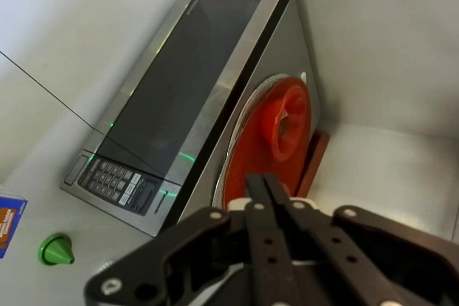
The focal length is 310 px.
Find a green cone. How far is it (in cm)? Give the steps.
Location: (55, 254)
Edges: (54, 234), (56, 264)
Span in pixels = sqrt((56 - 54)^2 + (264 - 234)^2) = 30 px
True span ≈ 6.2 cm
Distance = focal length * true span / span in pixels = 310 * 6.2 / 30 = 64.1 cm
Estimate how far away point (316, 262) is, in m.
0.098
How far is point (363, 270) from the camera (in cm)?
8.4
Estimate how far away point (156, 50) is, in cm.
70.5
